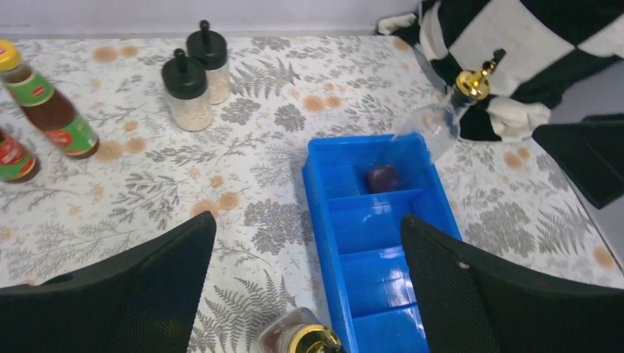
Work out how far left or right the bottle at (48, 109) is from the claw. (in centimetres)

32.1cm to the left

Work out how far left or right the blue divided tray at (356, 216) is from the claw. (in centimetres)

7.2cm to the right

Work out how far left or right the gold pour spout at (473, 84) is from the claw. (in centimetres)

16.5cm to the right

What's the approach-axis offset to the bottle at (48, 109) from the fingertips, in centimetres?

approx. 22.8cm

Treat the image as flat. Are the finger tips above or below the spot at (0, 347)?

above

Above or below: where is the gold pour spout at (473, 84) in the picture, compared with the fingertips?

above

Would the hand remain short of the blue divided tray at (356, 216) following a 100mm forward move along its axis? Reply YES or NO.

YES

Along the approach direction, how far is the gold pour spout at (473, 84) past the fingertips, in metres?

approx. 0.199m

